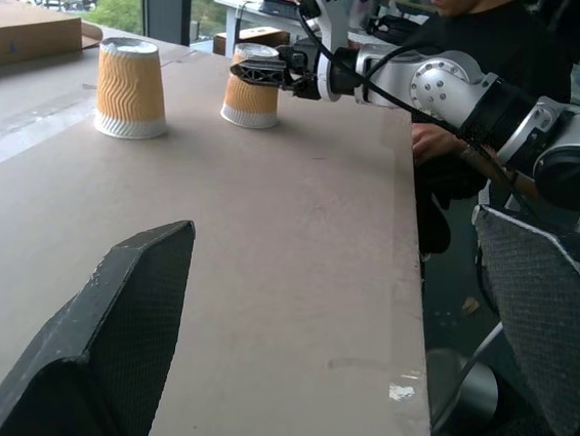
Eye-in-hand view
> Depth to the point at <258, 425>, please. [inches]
~7.5 in
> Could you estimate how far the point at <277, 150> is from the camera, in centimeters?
~43.7 cm
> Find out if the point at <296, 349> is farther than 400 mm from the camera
Nope
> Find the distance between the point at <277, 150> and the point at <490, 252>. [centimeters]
~36.1 cm
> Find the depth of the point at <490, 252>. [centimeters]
~9.1 cm
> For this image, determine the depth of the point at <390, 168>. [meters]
~0.449 m
